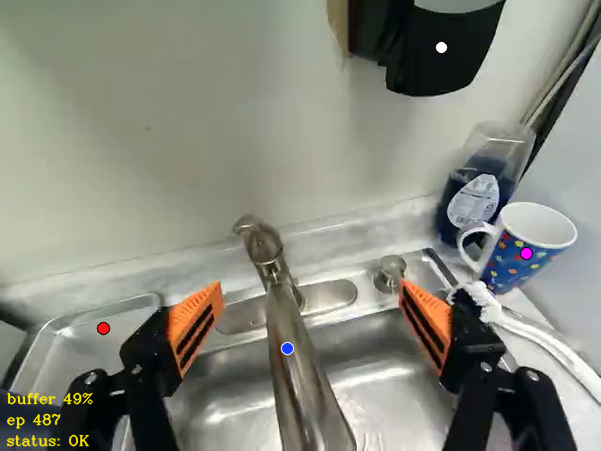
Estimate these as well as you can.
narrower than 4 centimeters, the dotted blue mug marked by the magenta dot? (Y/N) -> N
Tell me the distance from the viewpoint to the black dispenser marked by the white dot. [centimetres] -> approx. 18.3 centimeters
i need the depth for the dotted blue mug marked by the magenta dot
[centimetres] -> approx. 30.0 centimeters
